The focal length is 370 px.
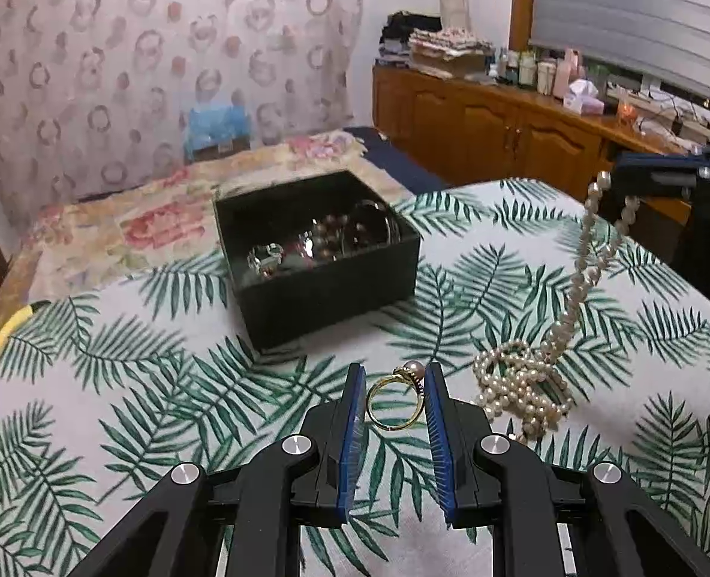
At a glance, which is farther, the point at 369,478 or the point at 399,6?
the point at 399,6

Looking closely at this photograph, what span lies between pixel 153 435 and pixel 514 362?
0.239 metres

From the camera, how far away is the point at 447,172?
69.79 inches

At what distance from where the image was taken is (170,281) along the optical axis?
30.2cm

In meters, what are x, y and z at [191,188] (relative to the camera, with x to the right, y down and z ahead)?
(-0.566, -0.337, 1.145)

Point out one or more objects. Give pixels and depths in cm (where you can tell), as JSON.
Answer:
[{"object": "tablecloth", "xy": [127, 415], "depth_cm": 20.1}, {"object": "pearl necklace", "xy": [541, 367]}, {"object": "gold ring", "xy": [395, 403]}]

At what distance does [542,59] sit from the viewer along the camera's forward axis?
139.3 cm

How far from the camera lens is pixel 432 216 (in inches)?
14.58

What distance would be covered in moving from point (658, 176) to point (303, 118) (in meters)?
2.118

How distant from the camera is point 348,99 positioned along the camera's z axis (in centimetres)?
201.6

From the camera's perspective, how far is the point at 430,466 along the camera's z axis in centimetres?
18.0

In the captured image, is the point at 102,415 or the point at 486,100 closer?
the point at 102,415

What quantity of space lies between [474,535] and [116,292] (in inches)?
13.26

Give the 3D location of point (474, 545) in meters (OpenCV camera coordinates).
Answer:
(0.055, 0.128, 0.143)

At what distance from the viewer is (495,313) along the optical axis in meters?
0.265

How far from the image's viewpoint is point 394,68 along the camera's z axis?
184.8 centimetres

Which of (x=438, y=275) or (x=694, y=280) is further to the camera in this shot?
(x=694, y=280)

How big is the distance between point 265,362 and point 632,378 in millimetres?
260
